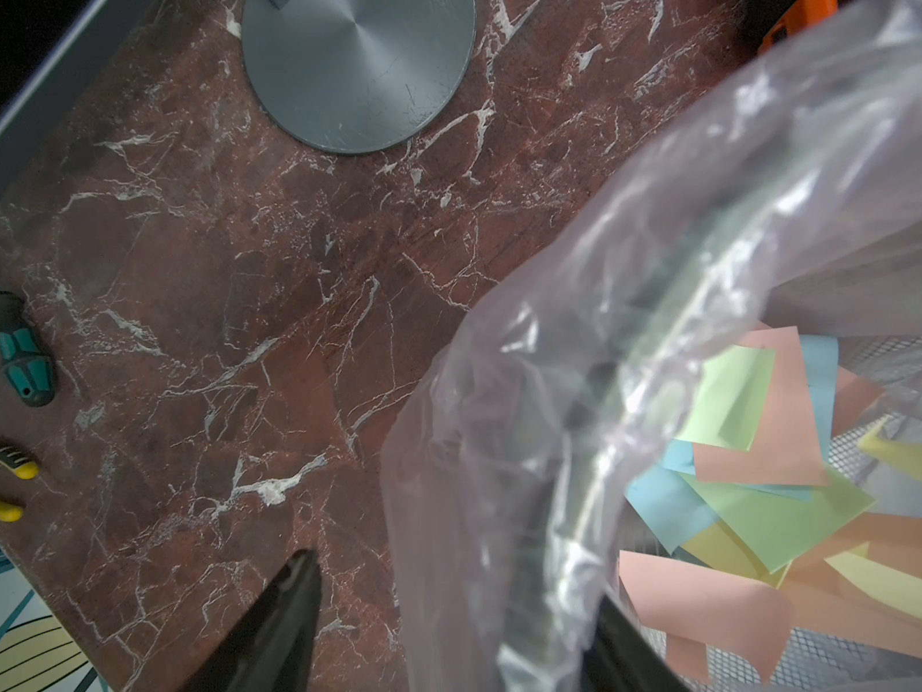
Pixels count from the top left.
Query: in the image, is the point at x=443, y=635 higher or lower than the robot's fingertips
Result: lower
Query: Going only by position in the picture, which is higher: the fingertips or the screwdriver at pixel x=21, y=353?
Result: the screwdriver at pixel x=21, y=353
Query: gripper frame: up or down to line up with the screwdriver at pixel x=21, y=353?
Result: down
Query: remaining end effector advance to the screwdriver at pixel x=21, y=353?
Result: 23.0 centimeters
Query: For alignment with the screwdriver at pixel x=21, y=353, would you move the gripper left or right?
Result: left
